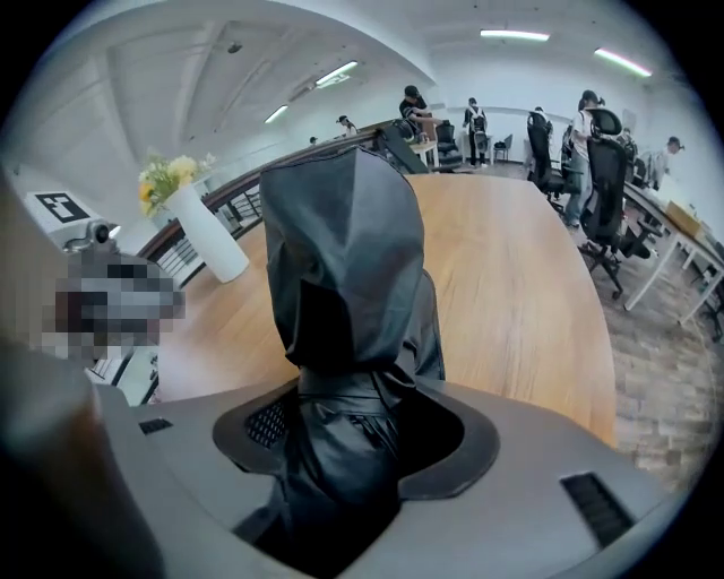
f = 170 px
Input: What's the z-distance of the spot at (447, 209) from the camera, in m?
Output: Estimated at 0.33 metres.
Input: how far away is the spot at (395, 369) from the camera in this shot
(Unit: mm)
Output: Looks like 72 millimetres.
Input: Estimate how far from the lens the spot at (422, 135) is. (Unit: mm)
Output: Looks like 1778 millimetres.
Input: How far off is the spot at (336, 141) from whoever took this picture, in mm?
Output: It's 1029 millimetres away.
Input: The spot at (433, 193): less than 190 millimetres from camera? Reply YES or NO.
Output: NO.
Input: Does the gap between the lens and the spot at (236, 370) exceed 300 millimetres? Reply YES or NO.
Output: NO.
